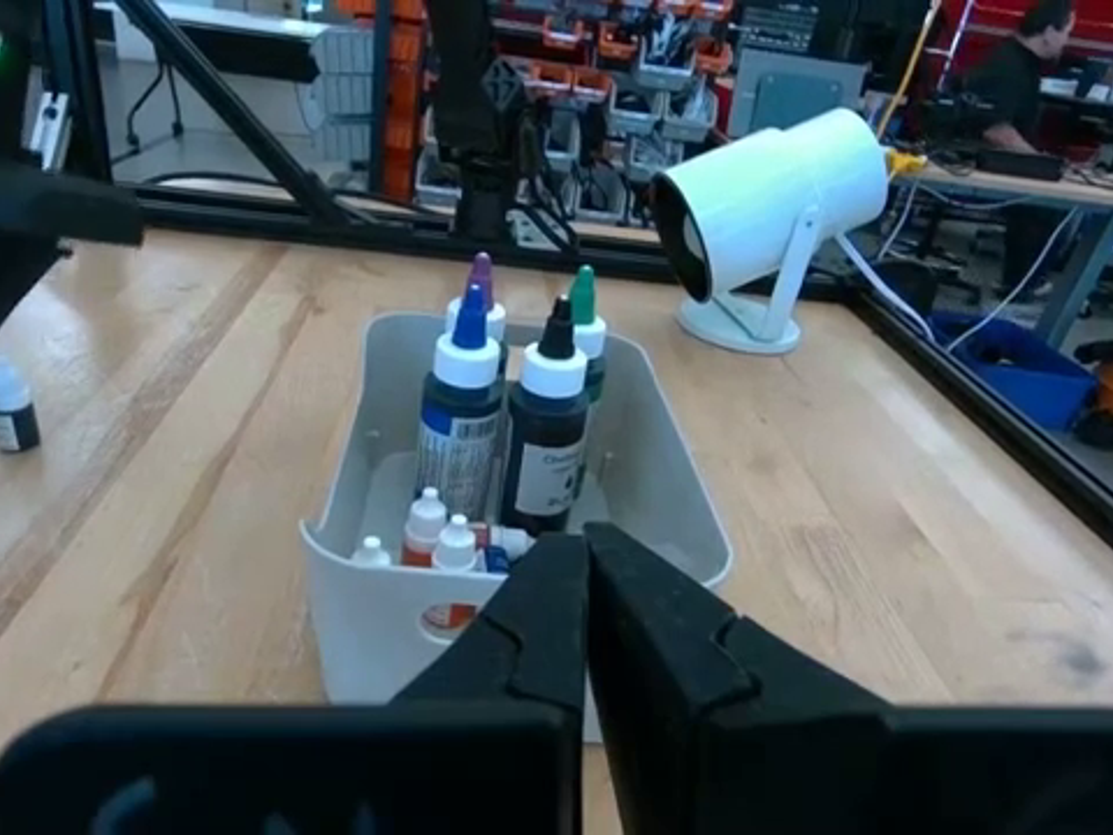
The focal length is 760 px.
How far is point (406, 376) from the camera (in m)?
0.39
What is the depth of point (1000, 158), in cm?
236.4
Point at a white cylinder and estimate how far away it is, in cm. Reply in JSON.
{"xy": [733, 195], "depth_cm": 54.2}
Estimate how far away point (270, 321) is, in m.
0.55
